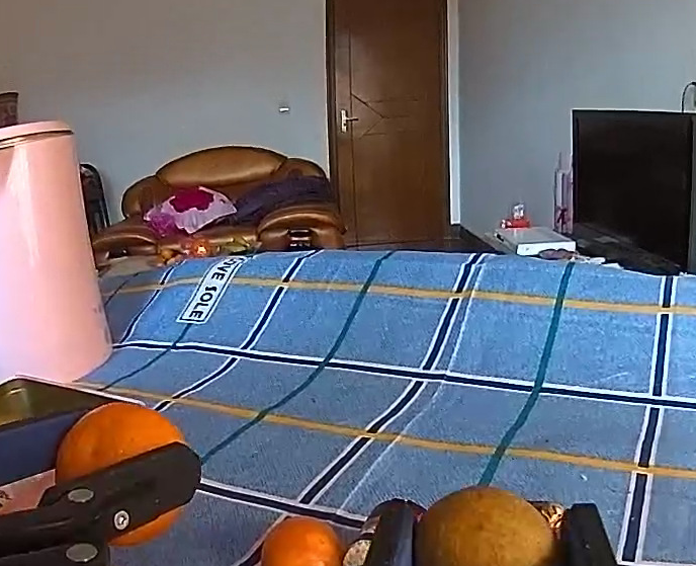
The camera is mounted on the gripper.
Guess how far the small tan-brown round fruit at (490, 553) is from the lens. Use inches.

The camera is 3.9 inches from the small tan-brown round fruit at (490, 553).

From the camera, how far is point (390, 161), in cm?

456.8 centimetres from the camera.

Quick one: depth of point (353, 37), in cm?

431.1 centimetres or so.

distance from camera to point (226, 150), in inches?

Looks like 160.4 inches.

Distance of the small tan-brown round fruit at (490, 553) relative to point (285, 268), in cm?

Somewhere around 47.0 centimetres.

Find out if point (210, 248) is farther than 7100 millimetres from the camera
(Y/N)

N

